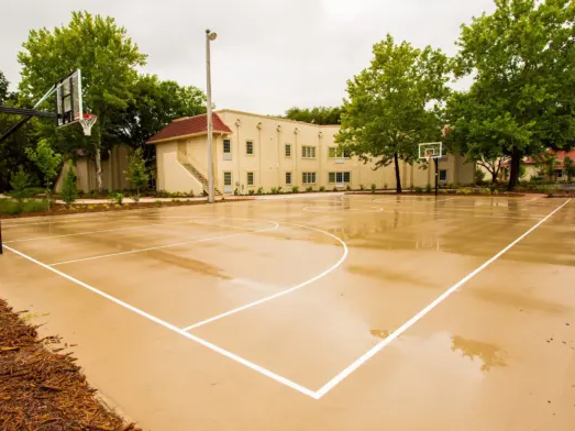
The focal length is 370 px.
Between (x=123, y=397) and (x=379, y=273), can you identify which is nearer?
(x=123, y=397)

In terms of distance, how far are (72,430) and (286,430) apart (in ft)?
4.87

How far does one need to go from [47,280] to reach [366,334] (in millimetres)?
5550

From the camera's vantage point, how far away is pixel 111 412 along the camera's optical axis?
2657 millimetres

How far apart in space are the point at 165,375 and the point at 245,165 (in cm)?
3059

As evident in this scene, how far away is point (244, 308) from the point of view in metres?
4.96

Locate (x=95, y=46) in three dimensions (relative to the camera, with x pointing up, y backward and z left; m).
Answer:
(13.53, -27.93, 15.45)

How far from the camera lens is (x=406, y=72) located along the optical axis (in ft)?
107

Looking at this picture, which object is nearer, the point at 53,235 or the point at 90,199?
the point at 53,235

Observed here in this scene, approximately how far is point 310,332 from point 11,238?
11.2 meters

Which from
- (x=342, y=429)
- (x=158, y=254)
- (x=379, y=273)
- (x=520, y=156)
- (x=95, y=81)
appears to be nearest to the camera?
(x=342, y=429)

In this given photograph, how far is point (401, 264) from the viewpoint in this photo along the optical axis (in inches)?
297

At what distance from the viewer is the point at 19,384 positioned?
292cm

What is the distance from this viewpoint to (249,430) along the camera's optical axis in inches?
100

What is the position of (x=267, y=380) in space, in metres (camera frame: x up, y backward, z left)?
(-1.45, -3.19, 0.18)

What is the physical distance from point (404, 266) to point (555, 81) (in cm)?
2977

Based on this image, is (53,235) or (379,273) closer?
(379,273)

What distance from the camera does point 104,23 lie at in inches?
1121

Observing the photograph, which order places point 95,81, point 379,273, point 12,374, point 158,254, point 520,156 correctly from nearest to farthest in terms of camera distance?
point 12,374
point 379,273
point 158,254
point 95,81
point 520,156

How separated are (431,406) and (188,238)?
346 inches

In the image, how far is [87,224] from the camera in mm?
13940

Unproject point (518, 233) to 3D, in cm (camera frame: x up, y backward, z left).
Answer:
(-54, -1147, -673)

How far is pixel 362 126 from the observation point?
33.7 meters
